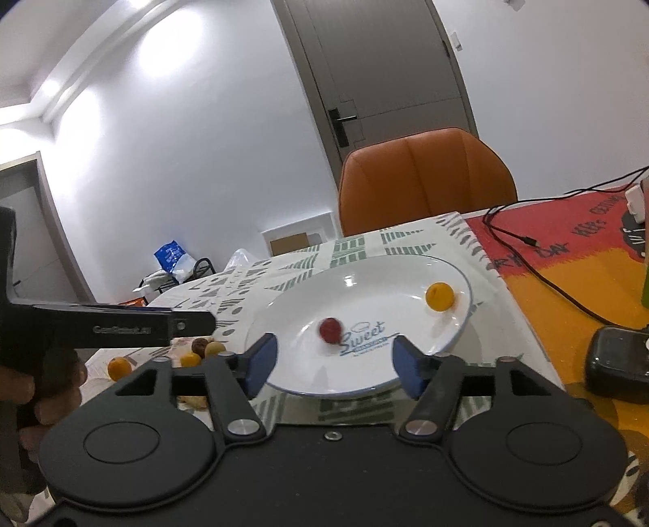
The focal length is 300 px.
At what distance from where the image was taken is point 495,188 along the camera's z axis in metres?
0.688

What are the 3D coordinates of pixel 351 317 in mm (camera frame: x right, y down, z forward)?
(20, 52, 317)

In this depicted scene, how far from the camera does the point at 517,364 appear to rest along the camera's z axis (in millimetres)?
79

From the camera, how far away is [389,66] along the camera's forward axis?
4.649ft

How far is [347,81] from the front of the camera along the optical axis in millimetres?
1485

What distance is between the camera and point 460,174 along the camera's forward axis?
73.9cm

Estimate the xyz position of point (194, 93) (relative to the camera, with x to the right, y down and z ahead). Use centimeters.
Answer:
(-89.4, -112.5, 156.8)

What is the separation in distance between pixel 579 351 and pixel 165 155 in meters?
2.242

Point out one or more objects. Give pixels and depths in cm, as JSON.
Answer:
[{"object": "small red fruit", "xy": [331, 329], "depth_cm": 28.1}, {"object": "white plate", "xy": [365, 276], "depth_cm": 34.5}, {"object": "small orange fruit", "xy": [439, 297], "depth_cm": 24.6}]

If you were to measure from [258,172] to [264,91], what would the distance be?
0.515m

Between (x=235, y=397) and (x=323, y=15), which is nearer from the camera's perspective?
(x=235, y=397)

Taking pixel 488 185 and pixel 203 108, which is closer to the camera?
pixel 488 185

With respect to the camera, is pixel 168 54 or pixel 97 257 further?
pixel 97 257

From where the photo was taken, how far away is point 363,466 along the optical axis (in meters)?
0.046

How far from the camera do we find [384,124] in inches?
61.51

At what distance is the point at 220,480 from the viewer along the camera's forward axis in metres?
0.040

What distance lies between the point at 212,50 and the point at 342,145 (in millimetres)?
1080

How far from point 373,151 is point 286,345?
658 millimetres
